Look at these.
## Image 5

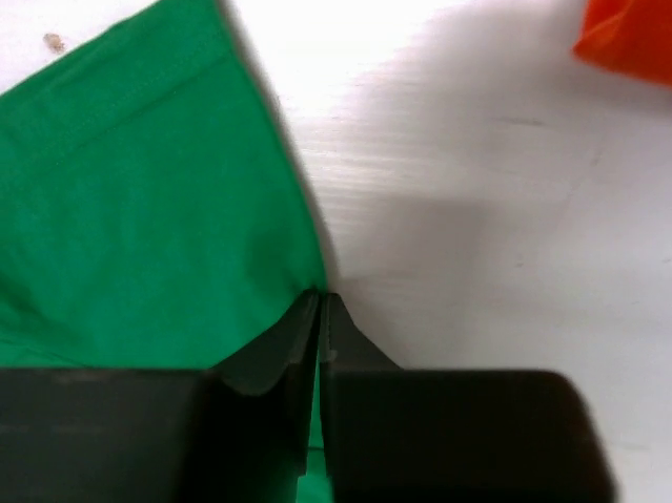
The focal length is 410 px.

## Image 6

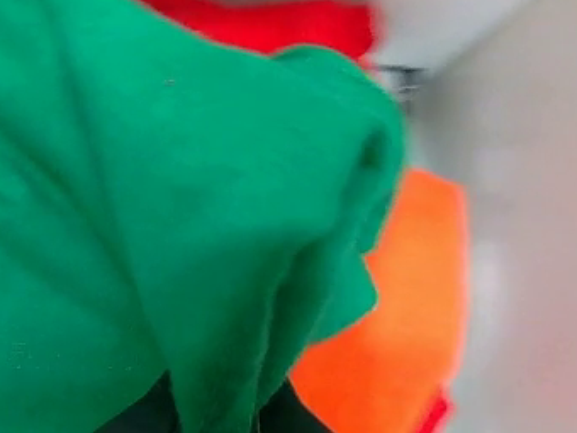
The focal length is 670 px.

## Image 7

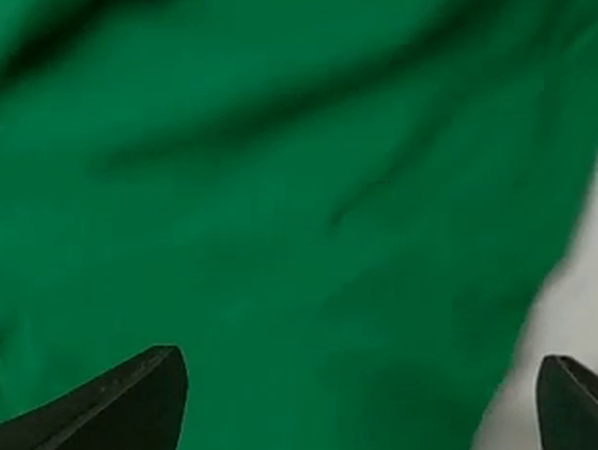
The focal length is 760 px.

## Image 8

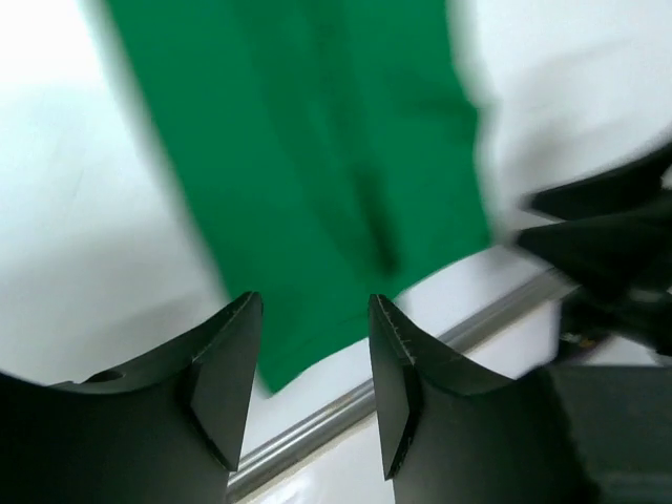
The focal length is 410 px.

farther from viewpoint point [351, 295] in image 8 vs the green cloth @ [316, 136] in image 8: Point [351, 295] in image 8.
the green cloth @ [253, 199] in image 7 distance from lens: 227mm.
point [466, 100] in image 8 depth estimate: 268mm.
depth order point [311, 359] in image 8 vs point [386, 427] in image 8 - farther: Point [311, 359] in image 8.
